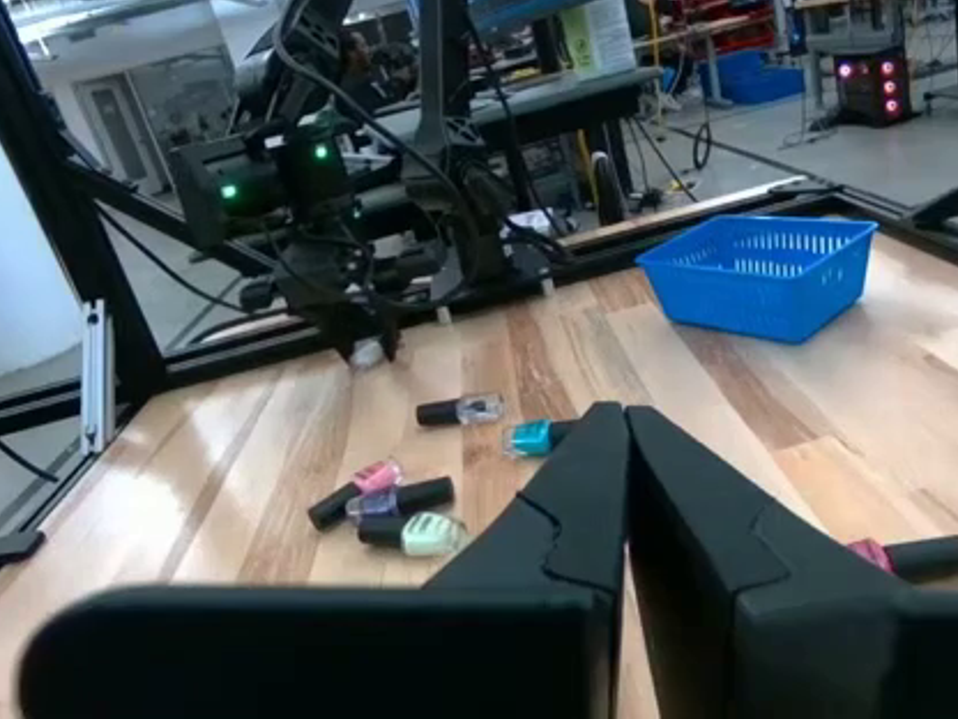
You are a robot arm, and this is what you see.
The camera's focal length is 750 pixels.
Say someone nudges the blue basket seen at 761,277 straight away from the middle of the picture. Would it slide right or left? Right.
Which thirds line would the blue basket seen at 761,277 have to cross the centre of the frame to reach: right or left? Left.
